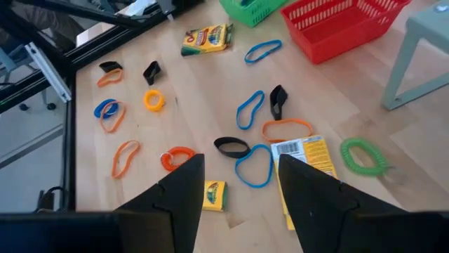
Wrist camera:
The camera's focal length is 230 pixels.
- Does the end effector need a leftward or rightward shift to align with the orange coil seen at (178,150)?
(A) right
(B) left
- B
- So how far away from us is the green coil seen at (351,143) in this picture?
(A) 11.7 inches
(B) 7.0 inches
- A
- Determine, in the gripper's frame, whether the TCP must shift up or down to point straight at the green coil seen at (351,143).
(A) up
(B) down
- B
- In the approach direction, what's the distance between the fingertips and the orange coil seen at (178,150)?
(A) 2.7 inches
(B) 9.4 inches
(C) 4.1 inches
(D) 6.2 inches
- B
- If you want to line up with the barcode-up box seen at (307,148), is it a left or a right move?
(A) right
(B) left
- A
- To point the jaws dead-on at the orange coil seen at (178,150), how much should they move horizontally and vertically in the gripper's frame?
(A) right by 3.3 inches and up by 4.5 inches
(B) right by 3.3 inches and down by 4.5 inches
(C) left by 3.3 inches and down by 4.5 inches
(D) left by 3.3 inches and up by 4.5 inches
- C
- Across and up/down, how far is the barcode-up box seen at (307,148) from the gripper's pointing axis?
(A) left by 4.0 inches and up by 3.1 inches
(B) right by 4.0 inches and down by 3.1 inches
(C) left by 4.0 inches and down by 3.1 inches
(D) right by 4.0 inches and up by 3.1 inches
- B
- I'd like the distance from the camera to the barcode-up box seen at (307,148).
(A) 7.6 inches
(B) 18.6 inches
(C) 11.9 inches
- C
